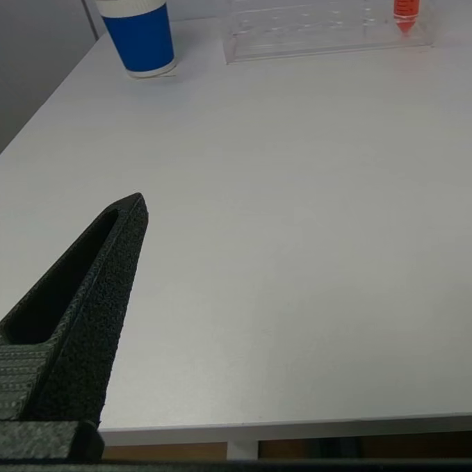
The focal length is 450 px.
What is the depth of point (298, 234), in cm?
30.1
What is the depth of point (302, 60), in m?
0.514
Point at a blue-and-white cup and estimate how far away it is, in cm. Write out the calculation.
Location: (131, 10)
Opposite edges: (109, 34), (168, 19)
Size in pixels = sqrt((168 - 109)^2 + (34 - 19)^2) = 61 px
Real size ≈ 6.5 cm
Depth = focal length * real size / size in pixels = 450 * 6.5 / 61 = 48.0 cm
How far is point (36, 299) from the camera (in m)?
0.082
